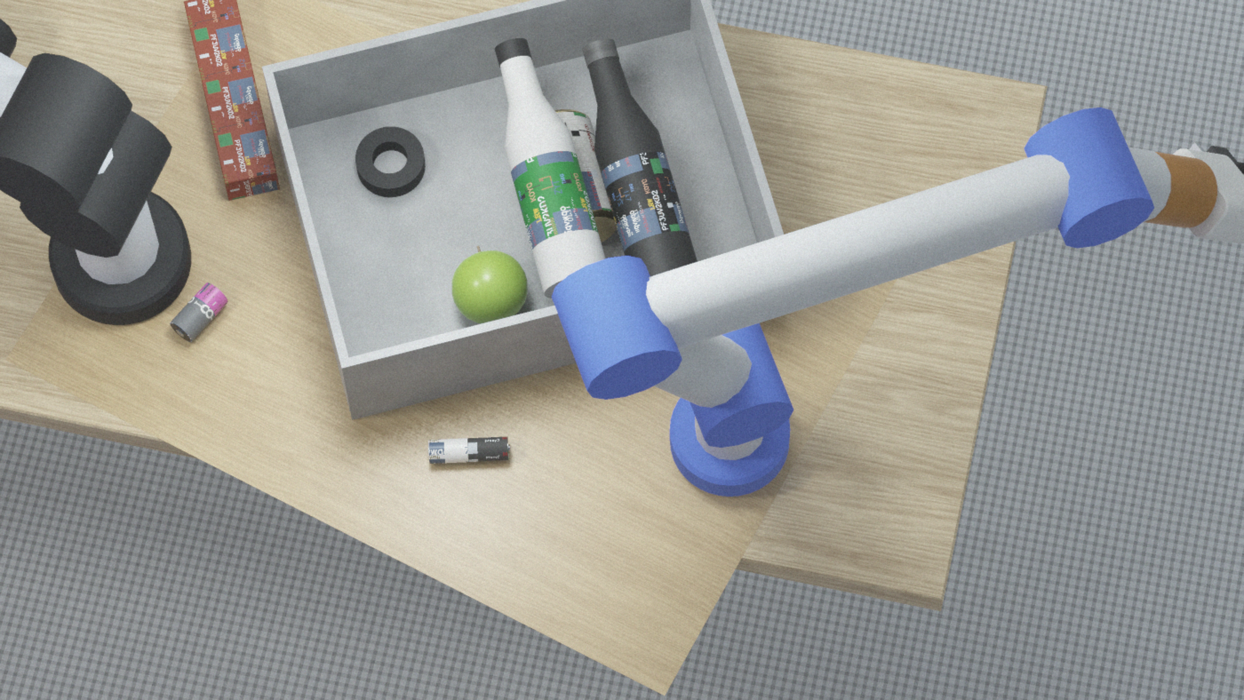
How far into the scene is the battery at (468, 449), counting from the camera (centimeters)? Roughly is fine. Write numbers in words.
Three hundred fifty-four centimetres.

In this picture, how far from the camera is the bottle at (635, 169) (centimeters)? Roughly is fine. Write numbers in words.
Three hundred fifty-six centimetres.

how far between the bottle at (635, 169) and the battery at (468, 449)
Measure in centimeters. Roughly is fine. Write numbers in words.
Twenty-nine centimetres.

